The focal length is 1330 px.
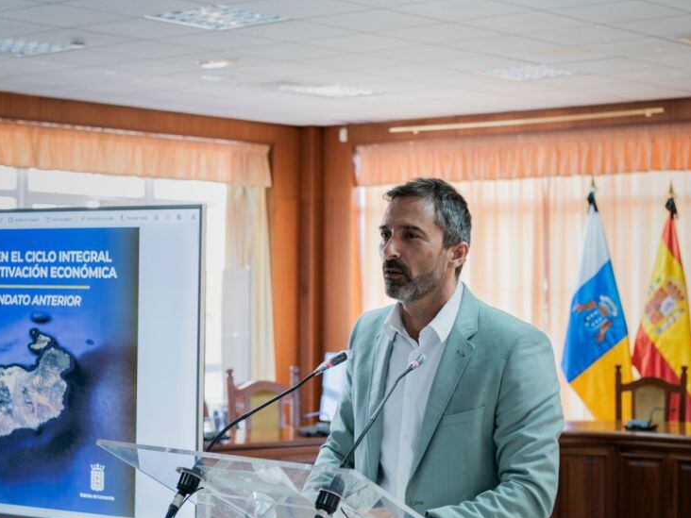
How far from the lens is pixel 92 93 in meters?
10.9

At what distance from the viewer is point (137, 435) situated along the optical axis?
131 inches

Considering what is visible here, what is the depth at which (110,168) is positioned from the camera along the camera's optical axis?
1157cm

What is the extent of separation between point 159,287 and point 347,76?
6.72 m

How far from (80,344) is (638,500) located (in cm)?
582

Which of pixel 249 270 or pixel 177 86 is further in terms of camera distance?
pixel 249 270

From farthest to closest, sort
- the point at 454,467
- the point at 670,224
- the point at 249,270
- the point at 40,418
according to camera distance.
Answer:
the point at 249,270
the point at 670,224
the point at 40,418
the point at 454,467

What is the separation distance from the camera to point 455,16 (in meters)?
7.57

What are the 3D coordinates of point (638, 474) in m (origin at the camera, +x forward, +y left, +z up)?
(8.47, -1.88, -1.38)

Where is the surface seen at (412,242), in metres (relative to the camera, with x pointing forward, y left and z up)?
(2.98, -0.15, 0.04)

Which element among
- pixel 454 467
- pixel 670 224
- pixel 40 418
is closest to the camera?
pixel 454 467

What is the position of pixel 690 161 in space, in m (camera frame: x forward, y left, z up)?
(10.64, -2.78, 0.78)

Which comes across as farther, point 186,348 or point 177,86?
point 177,86

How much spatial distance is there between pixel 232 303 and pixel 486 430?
9.79 metres

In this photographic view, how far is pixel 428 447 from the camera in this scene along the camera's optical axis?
2910 millimetres

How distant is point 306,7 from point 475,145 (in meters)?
4.88

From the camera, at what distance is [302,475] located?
255 cm

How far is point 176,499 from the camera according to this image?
9.09ft

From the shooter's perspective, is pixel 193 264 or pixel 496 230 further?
pixel 496 230

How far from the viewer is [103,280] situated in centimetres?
341

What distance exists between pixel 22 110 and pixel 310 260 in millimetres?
3477

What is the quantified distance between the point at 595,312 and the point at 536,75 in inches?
79.4

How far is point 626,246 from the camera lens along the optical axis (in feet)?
36.0
